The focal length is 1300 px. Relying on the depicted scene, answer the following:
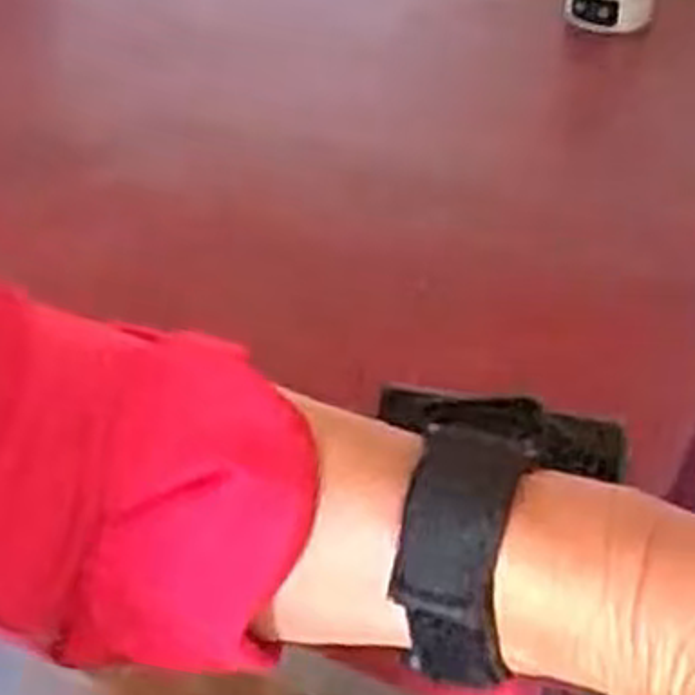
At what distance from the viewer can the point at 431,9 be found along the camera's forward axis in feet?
4.70

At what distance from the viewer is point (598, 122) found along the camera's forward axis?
130.7 cm

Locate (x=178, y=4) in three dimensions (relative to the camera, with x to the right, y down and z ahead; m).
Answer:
(-0.207, -0.420, 1.573)

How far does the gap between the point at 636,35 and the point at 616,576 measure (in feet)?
3.64

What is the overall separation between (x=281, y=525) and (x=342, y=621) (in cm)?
3.9

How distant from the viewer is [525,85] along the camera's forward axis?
1.39 metres

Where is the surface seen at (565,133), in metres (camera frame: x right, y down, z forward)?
(0.220, -0.217, 1.323)

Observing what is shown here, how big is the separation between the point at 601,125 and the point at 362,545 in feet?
3.50

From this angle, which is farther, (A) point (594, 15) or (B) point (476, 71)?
(B) point (476, 71)

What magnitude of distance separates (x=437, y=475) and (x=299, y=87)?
123.9cm

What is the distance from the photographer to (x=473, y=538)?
0.950ft

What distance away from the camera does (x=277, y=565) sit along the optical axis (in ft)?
0.96

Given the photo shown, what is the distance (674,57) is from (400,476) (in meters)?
1.09

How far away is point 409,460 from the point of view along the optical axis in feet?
1.02

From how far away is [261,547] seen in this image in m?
0.29

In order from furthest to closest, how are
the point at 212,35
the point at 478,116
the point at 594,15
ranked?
1. the point at 212,35
2. the point at 478,116
3. the point at 594,15

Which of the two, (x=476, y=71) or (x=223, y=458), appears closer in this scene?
(x=223, y=458)

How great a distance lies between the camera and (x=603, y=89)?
4.362ft

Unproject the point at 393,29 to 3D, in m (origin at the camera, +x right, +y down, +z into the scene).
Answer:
(0.051, -0.355, 1.446)

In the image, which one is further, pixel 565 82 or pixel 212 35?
pixel 212 35

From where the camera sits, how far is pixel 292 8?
1.48 m

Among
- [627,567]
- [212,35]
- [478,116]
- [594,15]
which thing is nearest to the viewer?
[627,567]

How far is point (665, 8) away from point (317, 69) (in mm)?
387
